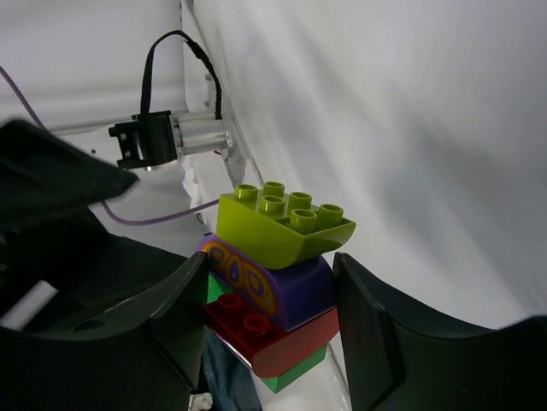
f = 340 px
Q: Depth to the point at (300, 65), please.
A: 293 millimetres
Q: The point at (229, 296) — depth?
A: 125 millimetres
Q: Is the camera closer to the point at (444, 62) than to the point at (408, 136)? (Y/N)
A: Y
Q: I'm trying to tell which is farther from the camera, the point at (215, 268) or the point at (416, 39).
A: the point at (416, 39)
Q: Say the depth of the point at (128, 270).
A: 215 millimetres
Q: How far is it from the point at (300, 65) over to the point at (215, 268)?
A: 220 millimetres
